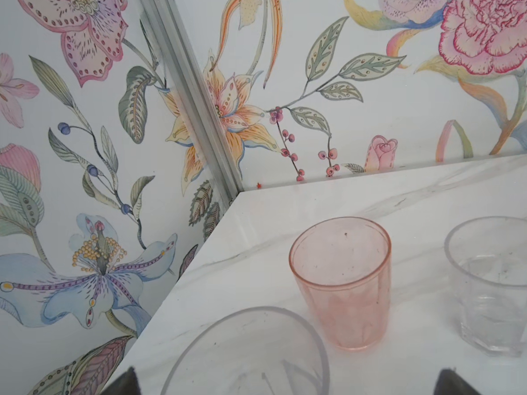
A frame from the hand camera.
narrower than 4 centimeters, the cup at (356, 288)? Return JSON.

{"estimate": false}

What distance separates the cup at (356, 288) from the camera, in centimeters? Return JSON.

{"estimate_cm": 18.8}

